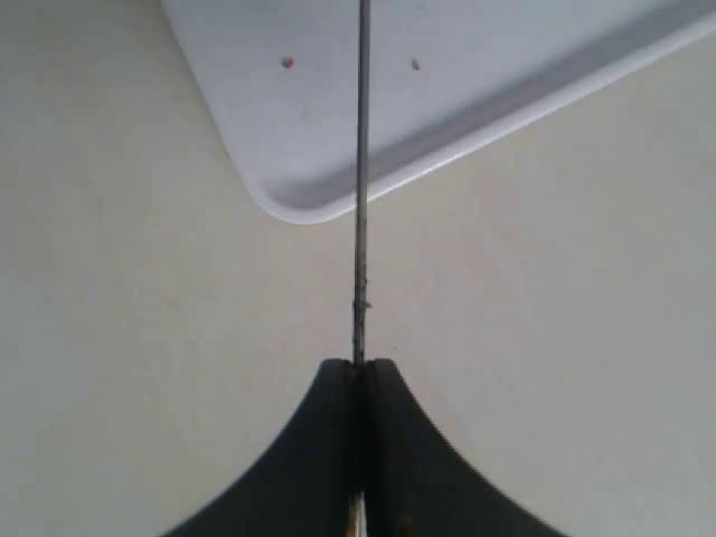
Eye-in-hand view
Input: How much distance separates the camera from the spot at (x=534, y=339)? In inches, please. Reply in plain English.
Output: The z-distance from the camera to the spot at (x=534, y=339) is 8.7 inches.
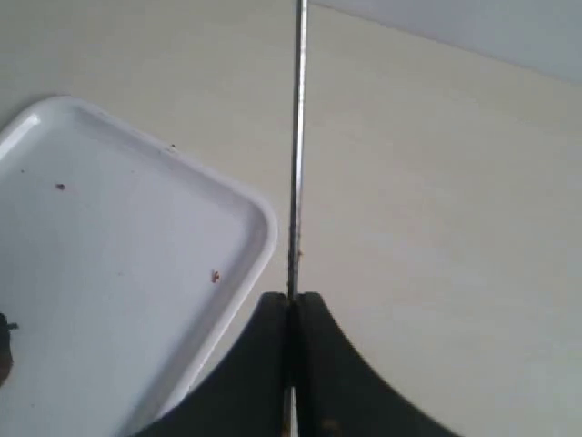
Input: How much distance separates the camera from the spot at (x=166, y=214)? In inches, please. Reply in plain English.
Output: The z-distance from the camera to the spot at (x=166, y=214) is 10.9 inches.
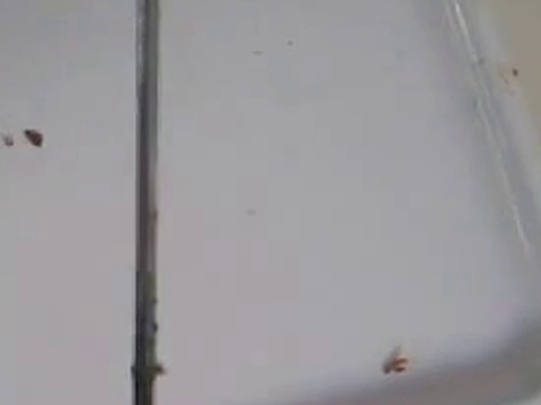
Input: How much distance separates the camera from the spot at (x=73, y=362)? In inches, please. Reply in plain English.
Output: The z-distance from the camera to the spot at (x=73, y=362) is 9.2 inches.
